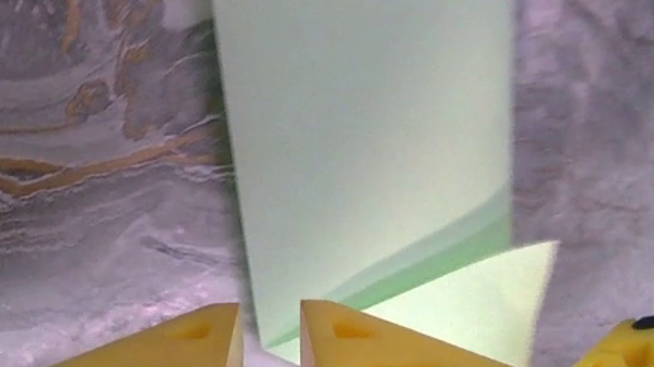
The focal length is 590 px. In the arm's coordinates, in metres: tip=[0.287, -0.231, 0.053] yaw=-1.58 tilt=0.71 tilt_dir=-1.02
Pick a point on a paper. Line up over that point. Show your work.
Paper: at (363, 21)
Going straight down, the gripper lands at: (157, 262)
Gap right in the image ≈ 0.059 m
Gap up in the image ≈ 0.054 m
Image right, in the arm's axes = (cos(yaw), sin(yaw)) = (cos(-1.58), sin(-1.58)) = (-0.009, -1.000)
Image up, in the arm's axes = (-sin(yaw), cos(yaw)) = (1.000, -0.009)
Move = gap right × image right + gap up × image up = 0.059 × (-0.009, -1.000) + 0.054 × (1.000, -0.009) = (0.053, -0.059) m
New position = tip + move = (0.287, -0.231) + (0.053, -0.059) = (0.340, -0.290) m
Distance to move = √(0.053² + (-0.059)²) = 0.079 m
Lined up already (within 0.02 m)? 0.079 ≥ 0.02, so no
